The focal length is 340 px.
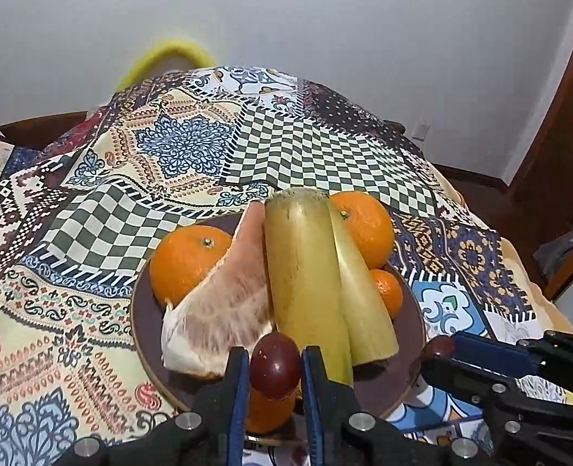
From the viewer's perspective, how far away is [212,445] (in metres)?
0.07

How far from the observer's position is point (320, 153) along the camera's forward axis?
44.8 cm

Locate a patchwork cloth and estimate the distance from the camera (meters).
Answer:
[178,148], 0.385 meters

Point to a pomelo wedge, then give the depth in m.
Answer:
(221, 313), 0.157 m

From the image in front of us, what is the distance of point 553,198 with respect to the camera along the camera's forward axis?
1532 mm

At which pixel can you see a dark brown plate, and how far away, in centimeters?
(408, 356), 19.4 centimeters

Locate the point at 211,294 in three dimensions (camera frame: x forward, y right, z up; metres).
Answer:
(0.158, -0.036, -0.029)

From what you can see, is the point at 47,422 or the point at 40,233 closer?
the point at 47,422

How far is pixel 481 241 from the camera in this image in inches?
13.84

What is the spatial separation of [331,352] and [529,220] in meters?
2.17

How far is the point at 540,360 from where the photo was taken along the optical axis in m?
0.14

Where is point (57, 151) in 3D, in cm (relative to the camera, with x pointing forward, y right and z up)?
(42.2, -34.8, 13.6)

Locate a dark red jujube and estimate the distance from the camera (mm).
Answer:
[275,362], 118 mm

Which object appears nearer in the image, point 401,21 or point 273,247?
point 273,247

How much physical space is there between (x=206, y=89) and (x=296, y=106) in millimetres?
147

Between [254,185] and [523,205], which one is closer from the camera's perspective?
[254,185]

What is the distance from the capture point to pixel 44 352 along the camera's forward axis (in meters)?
0.15

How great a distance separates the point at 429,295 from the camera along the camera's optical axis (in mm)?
258

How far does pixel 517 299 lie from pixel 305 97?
450 mm

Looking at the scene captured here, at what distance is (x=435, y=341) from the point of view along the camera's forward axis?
0.568 feet

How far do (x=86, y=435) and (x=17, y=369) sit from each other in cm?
6.0
